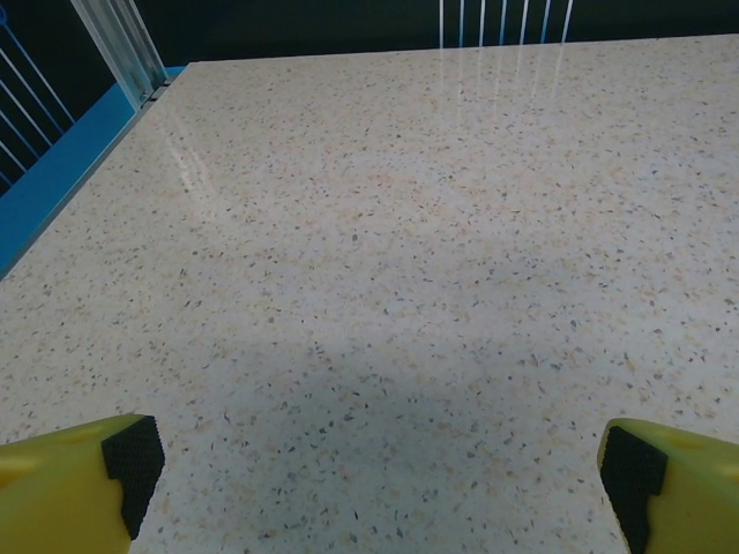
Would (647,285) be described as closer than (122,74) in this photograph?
Yes

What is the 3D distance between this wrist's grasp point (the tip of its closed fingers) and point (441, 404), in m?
0.108

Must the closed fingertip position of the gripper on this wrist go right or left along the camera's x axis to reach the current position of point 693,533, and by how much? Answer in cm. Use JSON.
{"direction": "right", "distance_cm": 4.7}

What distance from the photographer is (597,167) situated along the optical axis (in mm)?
280

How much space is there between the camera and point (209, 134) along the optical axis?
36.6 centimetres

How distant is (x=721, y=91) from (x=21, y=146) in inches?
21.51

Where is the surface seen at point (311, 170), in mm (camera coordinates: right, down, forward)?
(-41, -75, 316)

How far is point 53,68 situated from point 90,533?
46.3 centimetres

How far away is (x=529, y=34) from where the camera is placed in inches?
16.13

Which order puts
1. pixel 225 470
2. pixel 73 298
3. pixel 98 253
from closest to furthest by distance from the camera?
pixel 225 470
pixel 73 298
pixel 98 253

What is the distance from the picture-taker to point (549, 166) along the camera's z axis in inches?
11.30

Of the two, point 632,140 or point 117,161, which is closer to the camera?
point 632,140

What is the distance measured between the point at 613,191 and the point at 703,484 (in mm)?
238

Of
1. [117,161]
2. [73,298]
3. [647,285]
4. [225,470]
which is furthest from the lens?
[117,161]

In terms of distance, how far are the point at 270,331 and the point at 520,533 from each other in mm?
142

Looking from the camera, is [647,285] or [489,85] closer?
[647,285]

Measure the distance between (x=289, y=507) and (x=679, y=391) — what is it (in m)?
0.166

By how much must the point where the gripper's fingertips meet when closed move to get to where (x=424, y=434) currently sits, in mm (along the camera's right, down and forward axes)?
(22, 32, 94)

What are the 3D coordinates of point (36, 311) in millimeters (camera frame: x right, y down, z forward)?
(-196, 20, 261)

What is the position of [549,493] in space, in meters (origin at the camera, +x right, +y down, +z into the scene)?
(0.067, 0.081, 0.167)

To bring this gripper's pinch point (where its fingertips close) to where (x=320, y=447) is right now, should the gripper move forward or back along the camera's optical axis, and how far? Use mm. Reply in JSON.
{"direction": "forward", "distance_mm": 96}

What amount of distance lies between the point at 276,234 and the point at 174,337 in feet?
0.277

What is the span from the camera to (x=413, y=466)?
0.179 meters

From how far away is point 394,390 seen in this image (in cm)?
20.2

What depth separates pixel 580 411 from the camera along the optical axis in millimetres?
185

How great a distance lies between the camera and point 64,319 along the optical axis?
255mm

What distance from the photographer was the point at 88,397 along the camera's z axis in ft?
0.719
